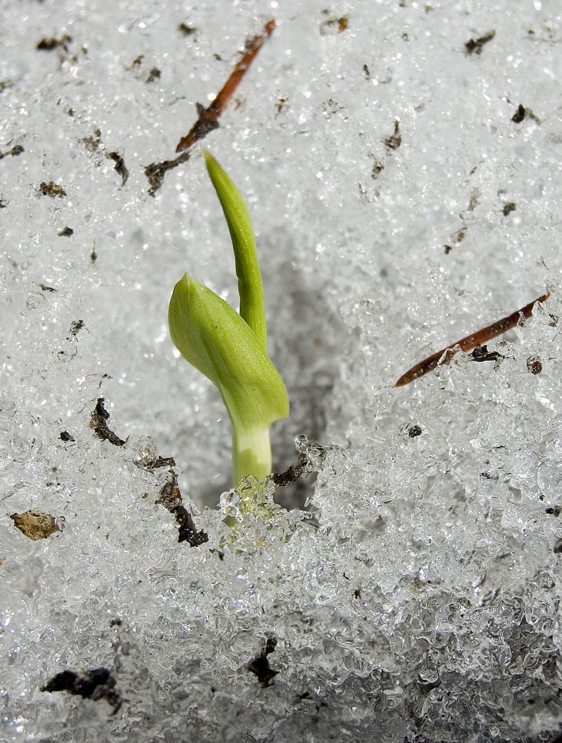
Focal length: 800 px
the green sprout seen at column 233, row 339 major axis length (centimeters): 3.9
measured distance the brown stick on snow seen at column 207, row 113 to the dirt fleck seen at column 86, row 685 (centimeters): 8.3
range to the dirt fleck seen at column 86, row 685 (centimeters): 9.5
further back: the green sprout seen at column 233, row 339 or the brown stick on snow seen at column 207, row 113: brown stick on snow
